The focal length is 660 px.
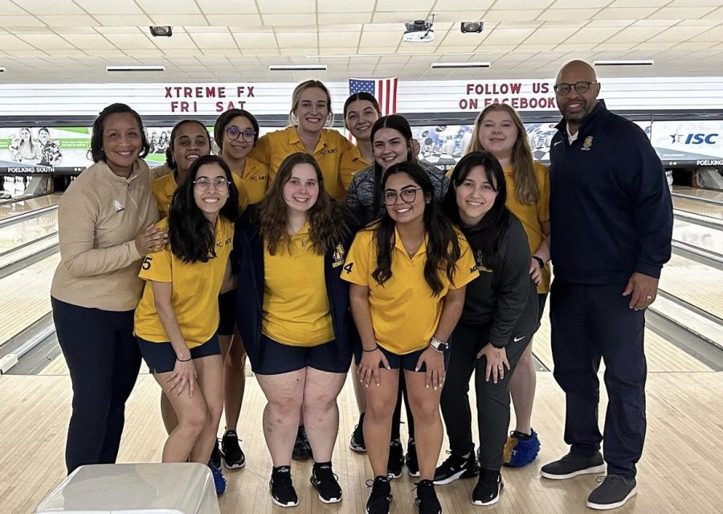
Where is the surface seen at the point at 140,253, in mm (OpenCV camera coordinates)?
(-651, -9, 1947)

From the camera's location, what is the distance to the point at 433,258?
201cm

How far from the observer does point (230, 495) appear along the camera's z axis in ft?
7.50

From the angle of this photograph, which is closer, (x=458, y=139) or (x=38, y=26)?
(x=38, y=26)

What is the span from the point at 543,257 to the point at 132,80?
9366 millimetres

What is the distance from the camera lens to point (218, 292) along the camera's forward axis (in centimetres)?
213

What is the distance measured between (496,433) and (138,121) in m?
1.54

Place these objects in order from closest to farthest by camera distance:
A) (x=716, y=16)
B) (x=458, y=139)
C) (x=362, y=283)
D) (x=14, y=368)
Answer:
(x=362, y=283) < (x=14, y=368) < (x=716, y=16) < (x=458, y=139)

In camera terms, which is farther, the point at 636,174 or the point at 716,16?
the point at 716,16

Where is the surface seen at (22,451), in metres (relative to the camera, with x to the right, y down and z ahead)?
(-1.35, 0.77, 2.62)

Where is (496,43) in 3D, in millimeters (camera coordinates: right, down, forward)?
(1472, -2324, 7180)

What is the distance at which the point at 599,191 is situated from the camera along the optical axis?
2.20 metres

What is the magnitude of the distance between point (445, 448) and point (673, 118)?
10.3m

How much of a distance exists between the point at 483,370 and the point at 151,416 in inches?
63.7

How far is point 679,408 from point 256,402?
6.43ft

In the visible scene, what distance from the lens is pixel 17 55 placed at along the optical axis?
25.2 feet

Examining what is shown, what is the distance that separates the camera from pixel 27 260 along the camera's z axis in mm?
6449

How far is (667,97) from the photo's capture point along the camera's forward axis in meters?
11.0

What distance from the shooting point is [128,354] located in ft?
6.93

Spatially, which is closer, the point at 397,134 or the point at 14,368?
the point at 397,134

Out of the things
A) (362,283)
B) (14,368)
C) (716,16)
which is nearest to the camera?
(362,283)

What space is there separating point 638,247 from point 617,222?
11 centimetres

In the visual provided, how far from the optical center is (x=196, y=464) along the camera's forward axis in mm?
1329
